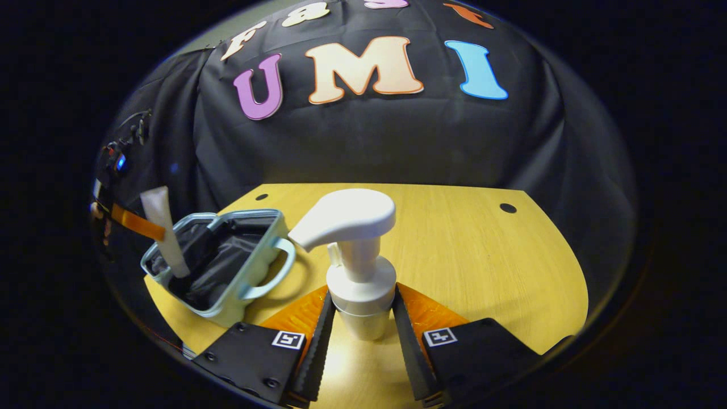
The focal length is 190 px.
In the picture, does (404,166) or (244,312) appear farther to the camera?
(404,166)

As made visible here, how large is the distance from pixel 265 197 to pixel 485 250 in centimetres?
73.3

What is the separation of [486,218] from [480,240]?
0.101 m

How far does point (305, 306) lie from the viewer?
104 mm

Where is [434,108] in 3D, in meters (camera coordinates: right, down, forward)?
(0.211, -0.342, 0.435)

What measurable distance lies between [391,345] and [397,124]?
0.594 meters

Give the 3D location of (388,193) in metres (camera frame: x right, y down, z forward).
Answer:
(0.077, -0.055, 0.554)

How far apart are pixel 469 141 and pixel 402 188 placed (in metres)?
0.286

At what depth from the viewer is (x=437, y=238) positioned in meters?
0.352

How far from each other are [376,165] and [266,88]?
1.873 feet

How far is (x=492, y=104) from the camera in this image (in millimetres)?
365

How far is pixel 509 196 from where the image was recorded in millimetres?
453

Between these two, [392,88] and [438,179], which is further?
[438,179]

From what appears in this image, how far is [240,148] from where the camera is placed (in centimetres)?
66.6

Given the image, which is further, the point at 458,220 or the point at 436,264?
the point at 458,220

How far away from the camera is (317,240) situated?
2.82 inches

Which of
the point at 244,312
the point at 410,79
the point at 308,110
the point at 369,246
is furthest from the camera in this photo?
the point at 308,110

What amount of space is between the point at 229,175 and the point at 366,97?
0.755 metres

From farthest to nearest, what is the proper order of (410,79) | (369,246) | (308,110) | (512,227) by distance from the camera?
(308,110), (410,79), (512,227), (369,246)

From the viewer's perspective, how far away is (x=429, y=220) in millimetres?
412

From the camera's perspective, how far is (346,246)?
0.281 ft

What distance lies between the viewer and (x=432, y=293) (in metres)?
0.240

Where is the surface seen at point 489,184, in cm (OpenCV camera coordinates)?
(44.0, -10.0, 52.0)
